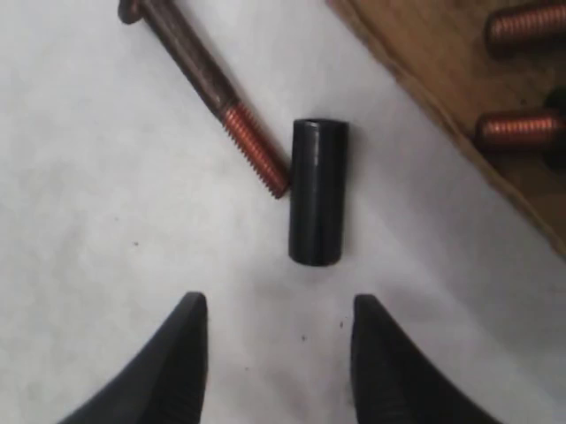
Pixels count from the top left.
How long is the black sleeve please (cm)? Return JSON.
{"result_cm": 4.2}
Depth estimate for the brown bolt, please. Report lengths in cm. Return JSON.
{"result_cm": 13.2}
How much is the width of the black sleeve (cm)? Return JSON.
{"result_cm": 1.6}
